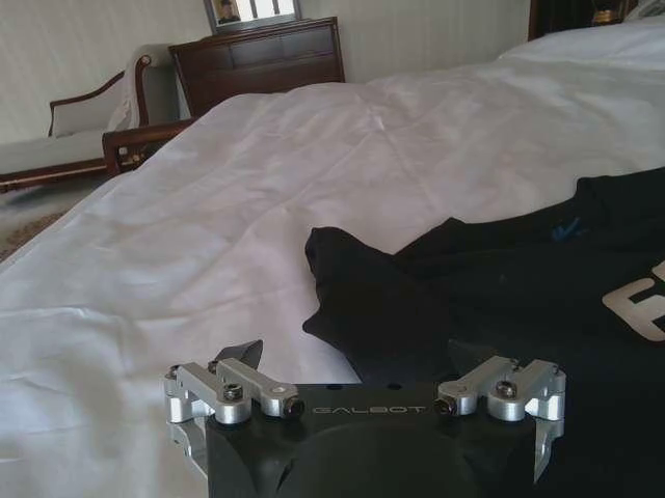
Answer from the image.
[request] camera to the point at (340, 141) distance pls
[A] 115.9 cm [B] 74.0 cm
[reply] B
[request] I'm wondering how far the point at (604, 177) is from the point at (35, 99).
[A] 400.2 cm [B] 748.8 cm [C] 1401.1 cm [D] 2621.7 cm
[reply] A
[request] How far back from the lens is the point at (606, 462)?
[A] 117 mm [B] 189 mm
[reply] B
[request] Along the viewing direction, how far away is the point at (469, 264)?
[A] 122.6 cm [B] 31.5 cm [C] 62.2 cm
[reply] B
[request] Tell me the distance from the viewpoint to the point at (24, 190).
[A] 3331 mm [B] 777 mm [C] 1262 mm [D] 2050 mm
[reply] A
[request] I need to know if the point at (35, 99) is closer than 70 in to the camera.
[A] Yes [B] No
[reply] B
